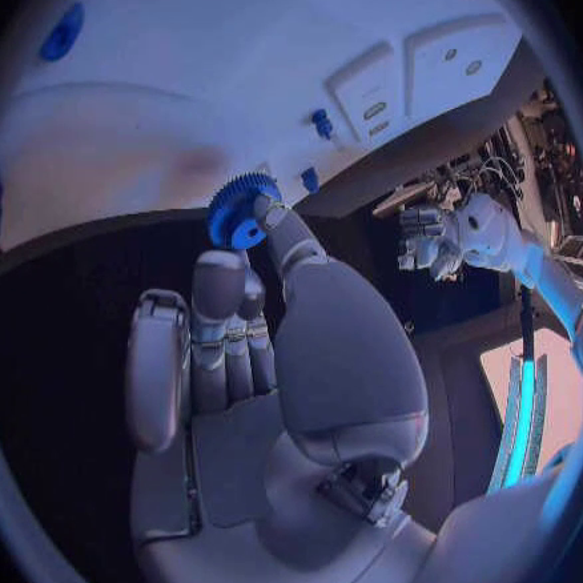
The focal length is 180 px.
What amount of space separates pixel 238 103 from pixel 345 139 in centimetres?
13.5

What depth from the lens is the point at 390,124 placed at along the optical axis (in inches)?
6.01

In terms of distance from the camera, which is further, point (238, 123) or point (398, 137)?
point (398, 137)

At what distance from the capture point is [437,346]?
77.11 inches

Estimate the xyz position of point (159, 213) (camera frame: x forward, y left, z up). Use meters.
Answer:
(0.144, 0.133, 0.063)

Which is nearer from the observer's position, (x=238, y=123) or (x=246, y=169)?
(x=238, y=123)

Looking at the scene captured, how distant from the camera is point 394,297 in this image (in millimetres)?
2429

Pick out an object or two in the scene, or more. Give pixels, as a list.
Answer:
- gear (241, 209)

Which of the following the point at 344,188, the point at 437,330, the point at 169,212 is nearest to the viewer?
the point at 169,212

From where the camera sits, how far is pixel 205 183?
0.478 feet

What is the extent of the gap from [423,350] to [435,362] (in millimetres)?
294

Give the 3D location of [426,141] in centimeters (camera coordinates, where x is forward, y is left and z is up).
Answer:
(22.3, -24.2, 21.0)

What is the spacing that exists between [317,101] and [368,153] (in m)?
0.155

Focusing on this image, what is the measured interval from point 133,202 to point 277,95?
134 millimetres

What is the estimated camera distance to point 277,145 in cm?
14.5

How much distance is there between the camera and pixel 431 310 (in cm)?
218.8

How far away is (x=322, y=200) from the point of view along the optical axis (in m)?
0.373

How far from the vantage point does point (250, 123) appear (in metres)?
0.106
